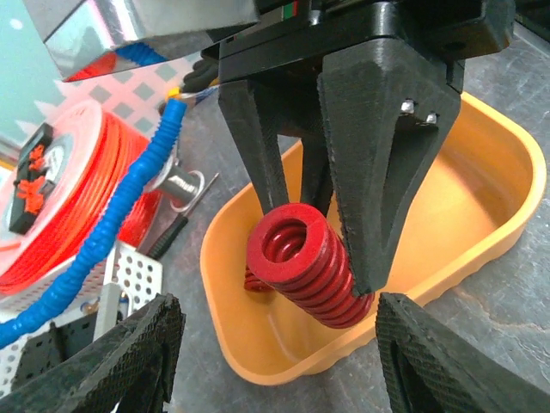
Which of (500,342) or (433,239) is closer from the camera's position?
(500,342)

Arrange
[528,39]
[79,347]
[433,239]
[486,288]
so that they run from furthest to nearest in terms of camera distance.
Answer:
1. [79,347]
2. [528,39]
3. [433,239]
4. [486,288]

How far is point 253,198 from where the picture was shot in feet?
1.043

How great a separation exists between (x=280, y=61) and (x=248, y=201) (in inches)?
8.39

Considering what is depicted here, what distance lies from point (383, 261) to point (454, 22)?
7.6 cm

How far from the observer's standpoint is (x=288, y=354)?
286 mm

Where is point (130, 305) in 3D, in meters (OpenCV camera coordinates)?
(-0.167, 0.106, 0.372)

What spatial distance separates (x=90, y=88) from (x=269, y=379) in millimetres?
598

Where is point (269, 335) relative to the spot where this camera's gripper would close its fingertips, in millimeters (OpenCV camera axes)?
(-10, 79, 207)

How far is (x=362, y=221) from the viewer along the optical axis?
0.107 m

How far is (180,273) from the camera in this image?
0.419 meters

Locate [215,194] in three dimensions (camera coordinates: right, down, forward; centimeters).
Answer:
(-8.7, -2.1, 45.2)

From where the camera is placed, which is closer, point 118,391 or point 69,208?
point 118,391

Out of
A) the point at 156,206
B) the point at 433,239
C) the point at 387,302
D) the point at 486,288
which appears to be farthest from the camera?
the point at 156,206

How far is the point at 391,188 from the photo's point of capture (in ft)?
0.415

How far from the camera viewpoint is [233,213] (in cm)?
31.7

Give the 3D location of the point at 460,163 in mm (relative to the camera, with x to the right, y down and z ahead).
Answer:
(150, -39, 277)

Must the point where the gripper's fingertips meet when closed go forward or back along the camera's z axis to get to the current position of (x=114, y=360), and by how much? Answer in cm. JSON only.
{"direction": "back", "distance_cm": 3.2}

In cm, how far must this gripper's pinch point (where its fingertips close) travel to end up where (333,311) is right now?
3.1

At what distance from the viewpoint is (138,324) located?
0.251 ft

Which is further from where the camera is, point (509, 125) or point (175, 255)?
point (175, 255)

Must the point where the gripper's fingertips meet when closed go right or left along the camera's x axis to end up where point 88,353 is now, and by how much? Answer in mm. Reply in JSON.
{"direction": "left", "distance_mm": 39}

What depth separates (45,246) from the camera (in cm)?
40.9

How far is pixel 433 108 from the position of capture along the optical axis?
0.372 ft

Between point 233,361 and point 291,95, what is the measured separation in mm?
202

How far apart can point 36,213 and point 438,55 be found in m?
0.504

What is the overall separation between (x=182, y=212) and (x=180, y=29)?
406 mm
